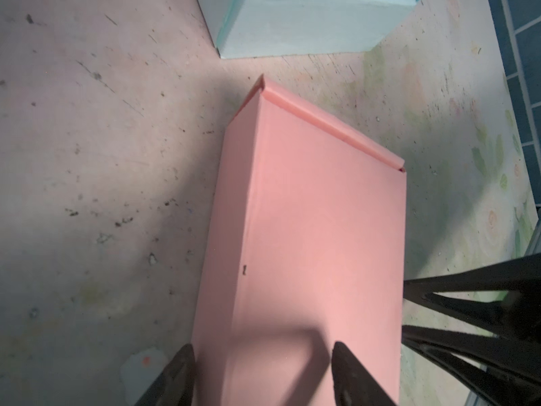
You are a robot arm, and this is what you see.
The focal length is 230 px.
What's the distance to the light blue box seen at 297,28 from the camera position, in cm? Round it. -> The depth is 14 cm.
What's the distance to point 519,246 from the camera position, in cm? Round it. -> The depth is 38 cm.
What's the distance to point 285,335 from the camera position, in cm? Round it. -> The depth is 9 cm.
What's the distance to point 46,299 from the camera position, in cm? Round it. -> The depth is 8 cm.
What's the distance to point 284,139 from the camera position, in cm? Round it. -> The depth is 10 cm.
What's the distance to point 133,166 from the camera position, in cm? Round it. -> The depth is 10 cm.
